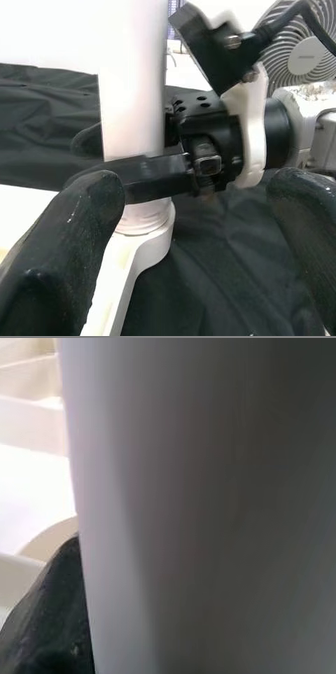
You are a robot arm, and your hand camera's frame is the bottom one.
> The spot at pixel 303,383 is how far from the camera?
4.7 cm
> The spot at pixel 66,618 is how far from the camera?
6.2 cm
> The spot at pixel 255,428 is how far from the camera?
5.0 cm
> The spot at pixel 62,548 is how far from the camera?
7.8 cm
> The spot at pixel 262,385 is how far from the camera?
4.8 cm
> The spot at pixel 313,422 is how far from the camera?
4.9 cm
